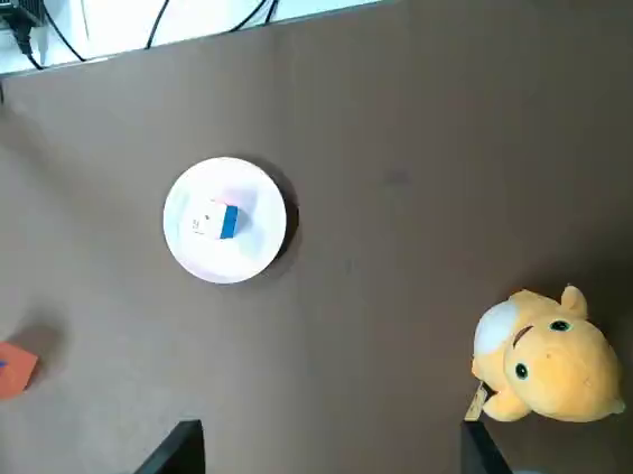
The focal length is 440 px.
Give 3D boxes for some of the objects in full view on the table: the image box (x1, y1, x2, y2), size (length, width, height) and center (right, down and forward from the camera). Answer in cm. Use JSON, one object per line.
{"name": "yellow plush toy", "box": [472, 286, 625, 422], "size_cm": [17.1, 11.5, 22.5], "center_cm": [25.9, 14.3, 49.2]}
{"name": "white round plate", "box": [164, 157, 287, 284], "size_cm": [18.2, 17.9, 1.8], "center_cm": [-13.4, -2.4, 66.2]}

